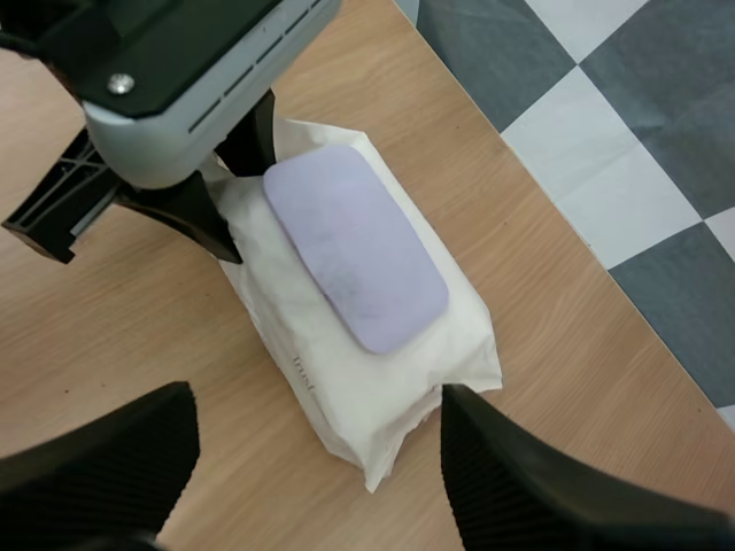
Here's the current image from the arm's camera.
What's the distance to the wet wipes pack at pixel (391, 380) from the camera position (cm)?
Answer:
22.3 cm
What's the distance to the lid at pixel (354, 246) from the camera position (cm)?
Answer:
22.6 cm
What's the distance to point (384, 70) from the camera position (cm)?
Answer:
37.4 cm
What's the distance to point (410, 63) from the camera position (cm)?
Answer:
38.7 cm
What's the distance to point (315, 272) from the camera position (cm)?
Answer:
21.6 cm
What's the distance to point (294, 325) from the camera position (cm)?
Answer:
21.6 cm
